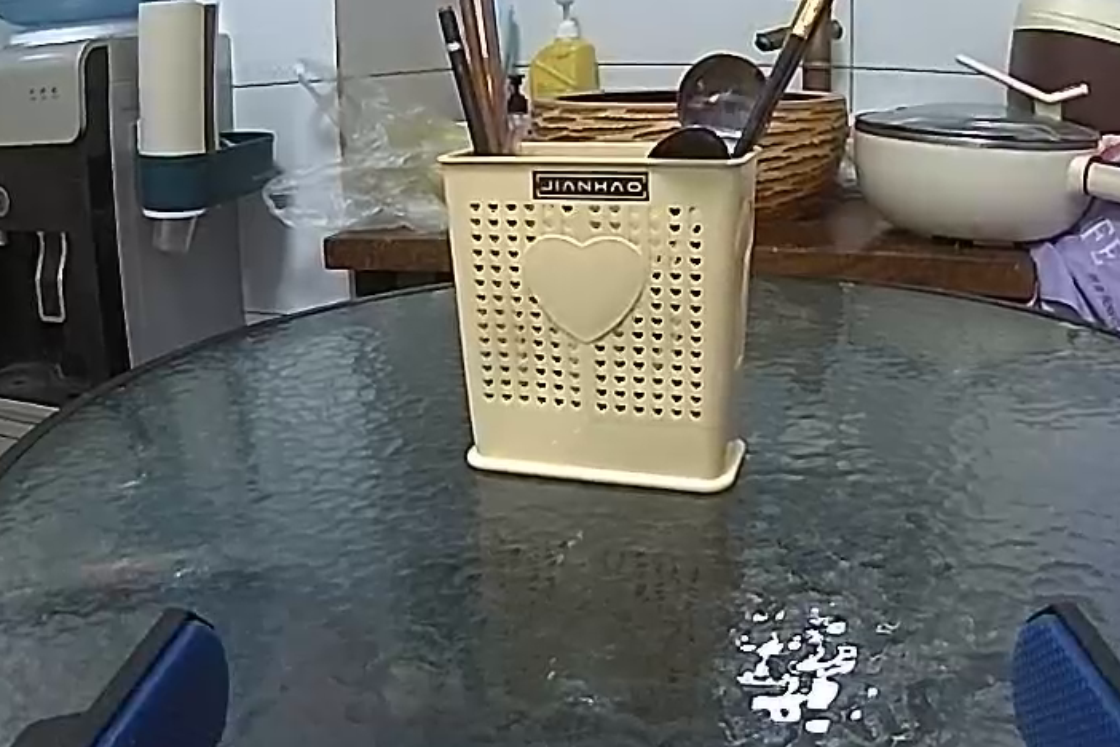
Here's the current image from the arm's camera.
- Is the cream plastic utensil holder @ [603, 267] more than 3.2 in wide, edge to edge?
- yes
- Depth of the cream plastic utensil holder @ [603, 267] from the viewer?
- 43.8 cm
